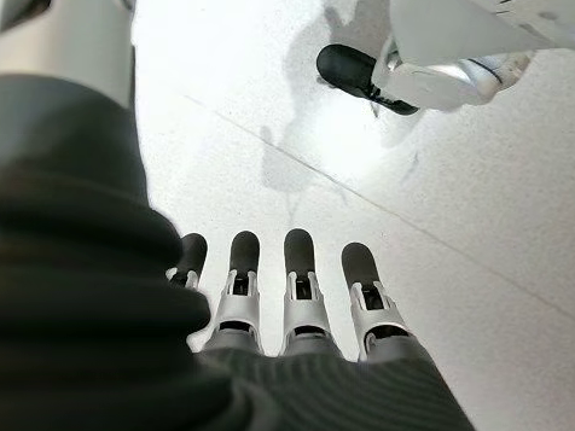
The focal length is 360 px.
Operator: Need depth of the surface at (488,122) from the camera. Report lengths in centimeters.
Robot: roughly 62.6 centimeters
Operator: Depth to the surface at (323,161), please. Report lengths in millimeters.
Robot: roughly 678 millimeters
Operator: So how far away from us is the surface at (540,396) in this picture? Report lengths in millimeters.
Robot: roughly 814 millimeters
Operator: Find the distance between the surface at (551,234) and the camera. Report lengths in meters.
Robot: roughly 0.681 meters
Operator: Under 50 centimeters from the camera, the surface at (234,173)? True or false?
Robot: false
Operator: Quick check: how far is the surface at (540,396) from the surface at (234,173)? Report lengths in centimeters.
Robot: roughly 78.7 centimeters
